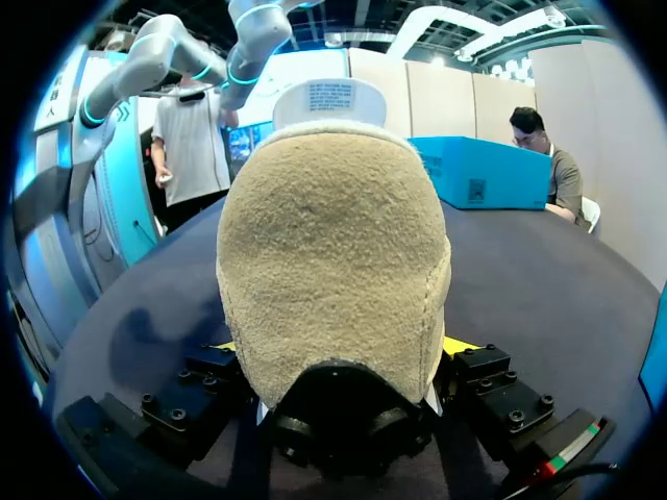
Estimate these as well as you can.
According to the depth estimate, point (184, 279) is 22 centimetres from the camera.
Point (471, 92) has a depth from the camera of 166 centimetres.
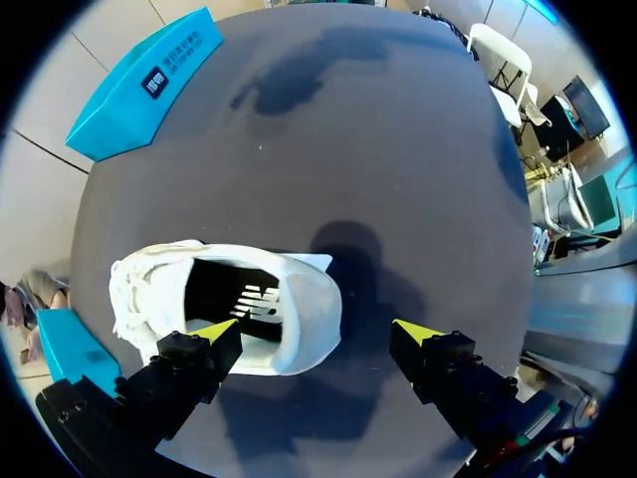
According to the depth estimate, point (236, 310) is 16 centimetres from the camera.
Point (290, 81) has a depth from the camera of 25 centimetres.
